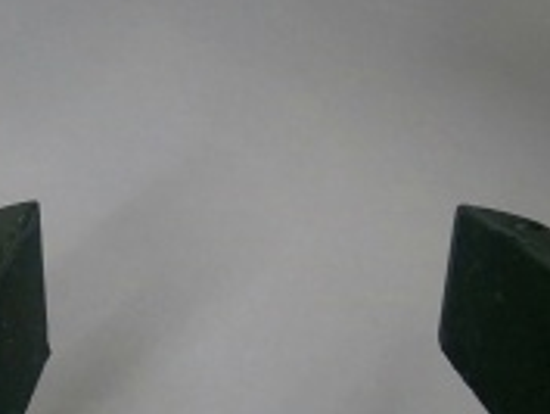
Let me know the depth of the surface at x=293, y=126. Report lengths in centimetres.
Roughly 19.7 cm
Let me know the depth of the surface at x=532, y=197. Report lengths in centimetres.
Roughly 22.1 cm
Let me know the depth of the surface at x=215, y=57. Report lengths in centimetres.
Roughly 19.7 cm
